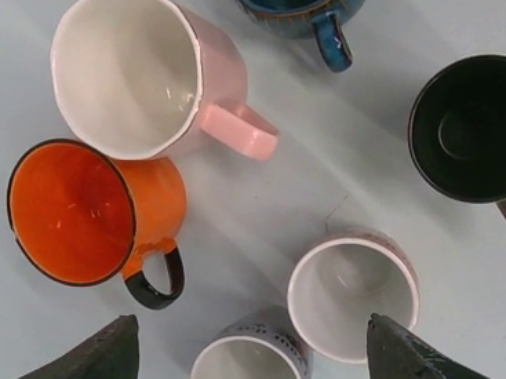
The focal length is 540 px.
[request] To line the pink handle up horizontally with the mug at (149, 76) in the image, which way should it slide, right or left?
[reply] left
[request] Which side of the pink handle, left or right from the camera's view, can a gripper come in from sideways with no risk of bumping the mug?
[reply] right
